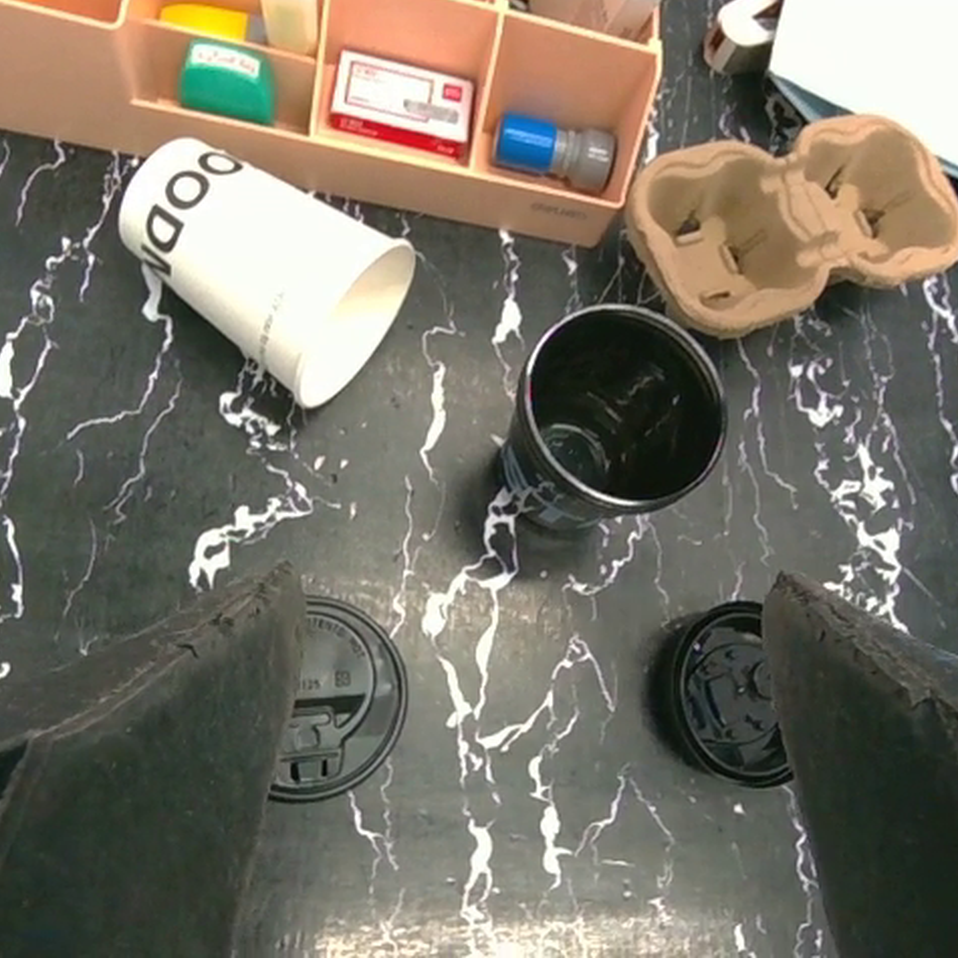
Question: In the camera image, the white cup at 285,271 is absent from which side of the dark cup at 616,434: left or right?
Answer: right

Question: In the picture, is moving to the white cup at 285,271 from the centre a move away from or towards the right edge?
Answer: away from

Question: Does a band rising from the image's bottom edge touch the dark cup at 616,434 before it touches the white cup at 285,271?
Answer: yes

